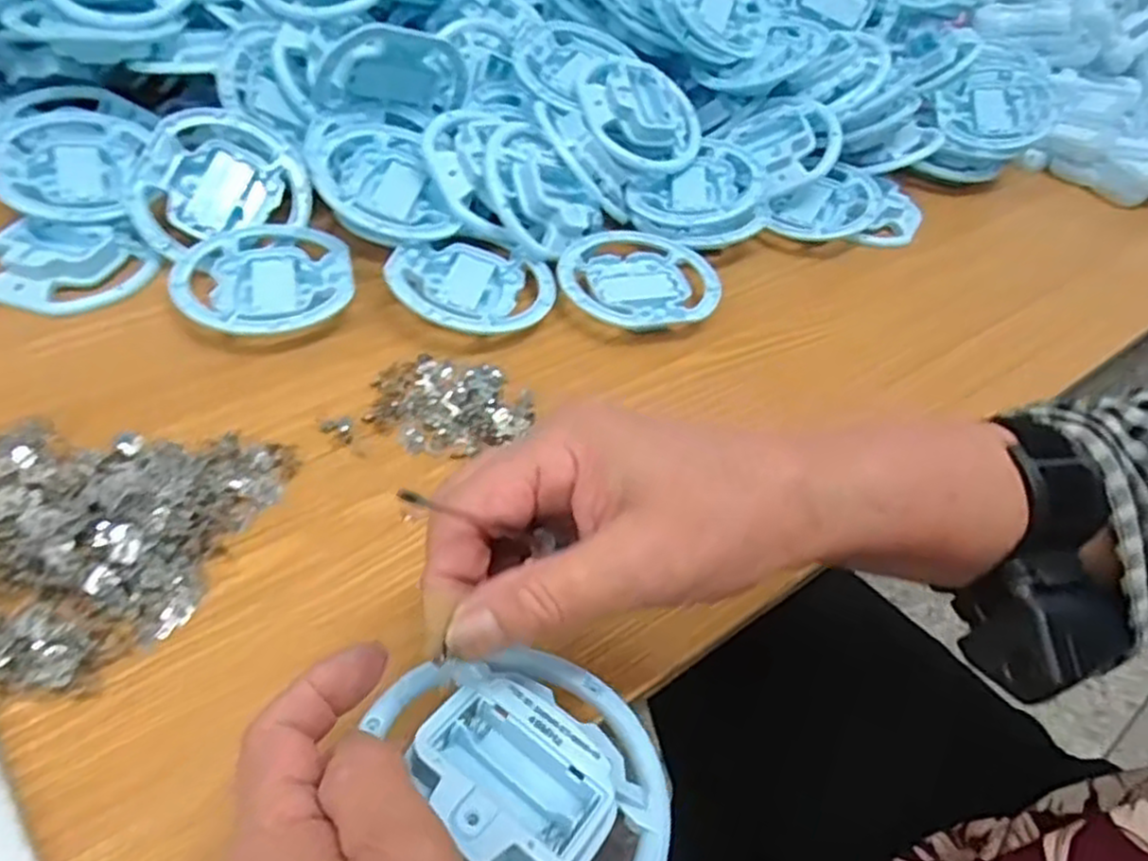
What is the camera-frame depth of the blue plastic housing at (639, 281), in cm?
49.7
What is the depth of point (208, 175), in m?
0.470
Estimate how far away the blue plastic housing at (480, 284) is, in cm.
46.4
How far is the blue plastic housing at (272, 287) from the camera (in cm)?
45.0
